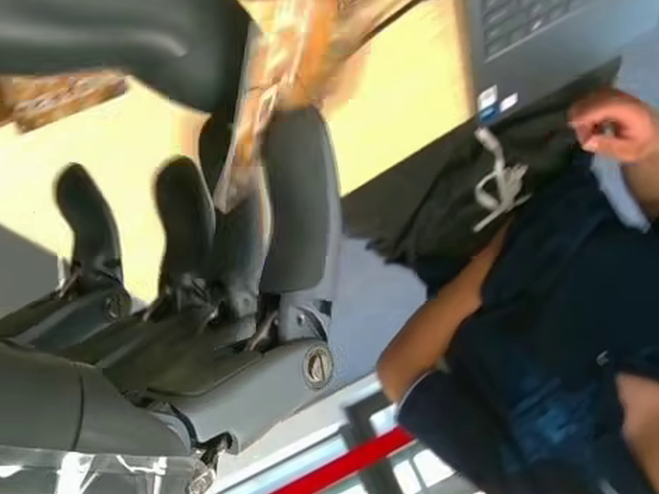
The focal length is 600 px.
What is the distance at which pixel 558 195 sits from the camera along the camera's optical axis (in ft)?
2.796

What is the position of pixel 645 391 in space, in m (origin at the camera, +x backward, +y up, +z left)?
(-0.744, -0.169, -0.368)

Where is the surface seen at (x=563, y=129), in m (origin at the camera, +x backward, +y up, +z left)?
(-0.865, 0.163, -0.319)

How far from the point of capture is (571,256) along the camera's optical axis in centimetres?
82.3

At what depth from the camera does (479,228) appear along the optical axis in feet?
2.953

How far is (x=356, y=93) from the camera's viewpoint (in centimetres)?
53.7

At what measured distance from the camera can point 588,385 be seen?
0.778 m

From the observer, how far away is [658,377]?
2.457ft

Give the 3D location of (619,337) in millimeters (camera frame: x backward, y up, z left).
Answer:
(-772, -111, -350)

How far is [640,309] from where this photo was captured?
30.41 inches

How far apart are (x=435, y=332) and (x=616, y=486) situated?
0.282 meters

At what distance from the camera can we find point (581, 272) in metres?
0.811

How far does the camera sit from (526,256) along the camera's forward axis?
0.834 m
